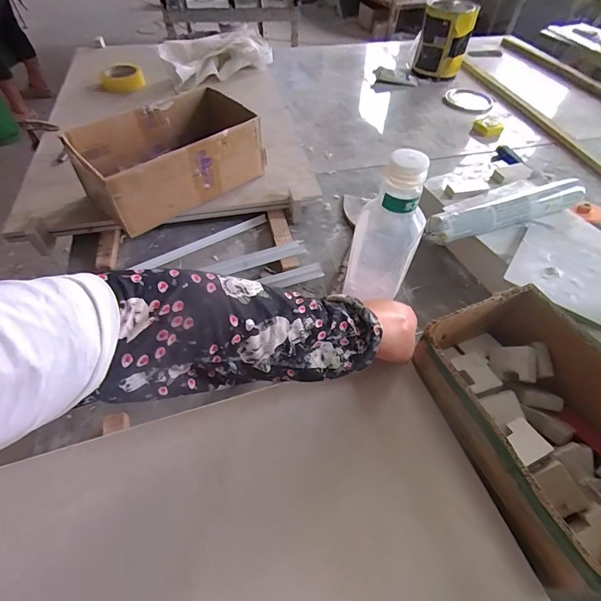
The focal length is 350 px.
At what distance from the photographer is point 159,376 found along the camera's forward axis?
0.269 metres

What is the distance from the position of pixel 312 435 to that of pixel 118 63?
103.9 cm

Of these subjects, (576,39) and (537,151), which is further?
(576,39)

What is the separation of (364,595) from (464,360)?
273mm

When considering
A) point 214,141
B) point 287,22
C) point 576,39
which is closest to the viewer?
point 214,141

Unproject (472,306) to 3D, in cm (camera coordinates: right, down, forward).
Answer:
(20.0, 0.8, 41.0)

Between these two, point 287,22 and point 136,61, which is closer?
point 136,61

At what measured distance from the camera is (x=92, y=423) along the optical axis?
428 millimetres

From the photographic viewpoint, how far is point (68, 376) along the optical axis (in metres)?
0.207

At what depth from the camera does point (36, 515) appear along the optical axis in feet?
1.116

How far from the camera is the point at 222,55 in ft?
3.008

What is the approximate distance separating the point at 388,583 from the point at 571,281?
1.433 ft

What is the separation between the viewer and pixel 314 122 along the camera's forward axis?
87.8cm

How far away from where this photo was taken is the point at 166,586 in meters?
0.314

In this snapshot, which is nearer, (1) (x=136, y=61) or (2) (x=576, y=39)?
(1) (x=136, y=61)

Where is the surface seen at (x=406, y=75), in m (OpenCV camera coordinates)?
(0.323, -0.683, 1.071)

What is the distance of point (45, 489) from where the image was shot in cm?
35.3

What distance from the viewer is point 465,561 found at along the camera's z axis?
32.6 cm

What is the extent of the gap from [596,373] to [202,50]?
105.5 centimetres

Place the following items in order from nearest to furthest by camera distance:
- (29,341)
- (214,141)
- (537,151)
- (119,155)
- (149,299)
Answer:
(29,341) < (149,299) < (214,141) < (119,155) < (537,151)

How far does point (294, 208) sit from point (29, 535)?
566mm

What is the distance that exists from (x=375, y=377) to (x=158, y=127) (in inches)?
22.41

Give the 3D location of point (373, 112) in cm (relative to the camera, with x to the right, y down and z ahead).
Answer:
(22.5, -57.8, 108.3)
